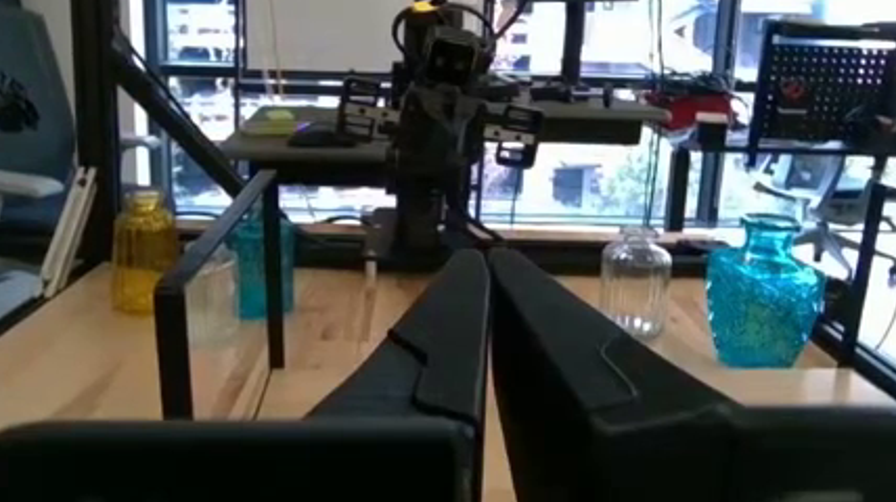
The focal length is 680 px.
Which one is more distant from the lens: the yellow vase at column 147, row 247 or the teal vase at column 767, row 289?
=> Seen from the camera, of the yellow vase at column 147, row 247 and the teal vase at column 767, row 289 the further one is the yellow vase.
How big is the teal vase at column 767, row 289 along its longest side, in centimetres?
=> The object referred to as the teal vase at column 767, row 289 is roughly 12.4 centimetres long.
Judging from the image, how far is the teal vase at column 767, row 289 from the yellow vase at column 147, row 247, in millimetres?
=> Measured in 3D, the distance from the teal vase at column 767, row 289 to the yellow vase at column 147, row 247 is 537 millimetres.
